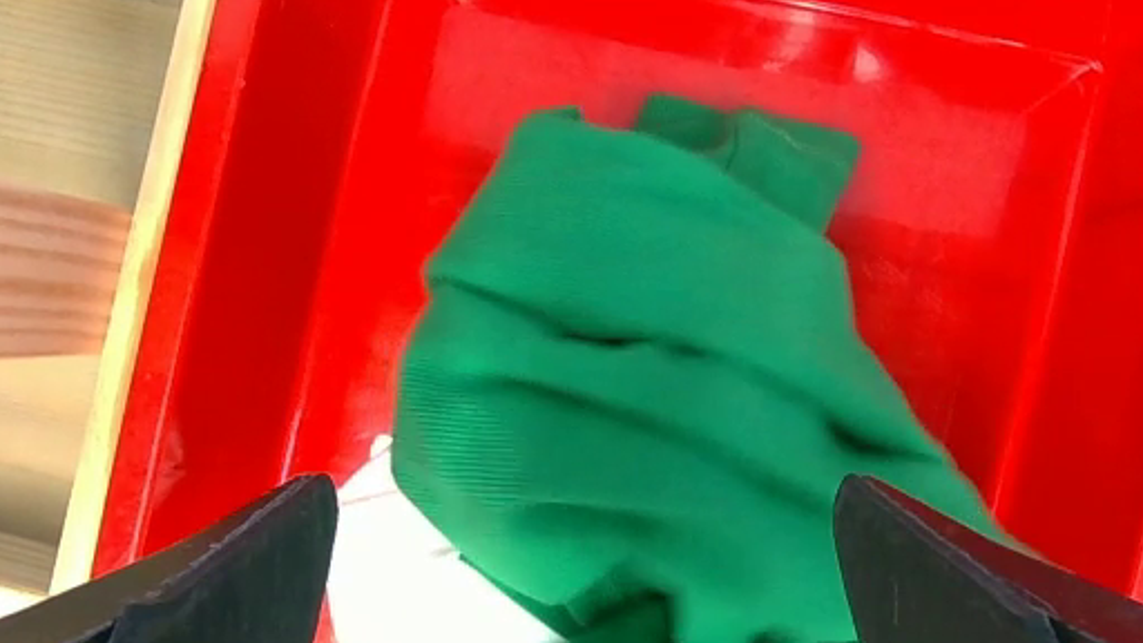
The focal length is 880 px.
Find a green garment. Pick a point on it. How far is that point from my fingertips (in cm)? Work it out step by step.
Where the fingertips would meet: at (583, 496), depth: about 14.9 cm
Green garment: at (646, 394), depth: about 21.4 cm
Ahead = object depth - fingertip depth = 21.4 - 14.9 = 6.5 cm
Right of the fingertips: about 1.5 cm
Down from the fingertips: about -1.7 cm
Total distance = sqrt(ahead^2 + right^2 + down^2) = sqrt(6.5^2 + 1.5^2 + (-1.7)^2) = 6.9 cm
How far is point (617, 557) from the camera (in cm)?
22.7
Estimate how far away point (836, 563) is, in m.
0.21
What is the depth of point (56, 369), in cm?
32.1
